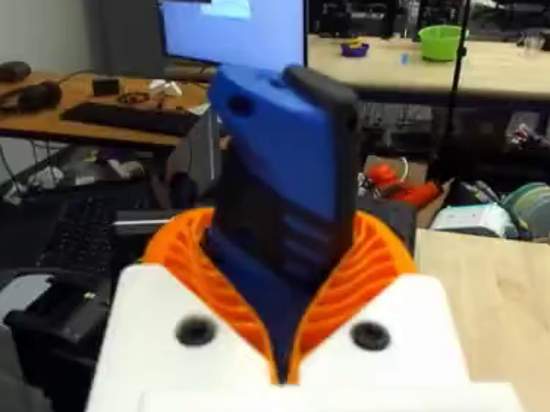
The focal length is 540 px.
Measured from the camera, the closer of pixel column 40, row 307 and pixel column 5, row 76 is pixel column 40, row 307.
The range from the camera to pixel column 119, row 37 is 2.89 m.
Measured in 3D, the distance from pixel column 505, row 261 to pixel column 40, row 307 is 0.67 m.
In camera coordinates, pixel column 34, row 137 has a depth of 1.43 m.
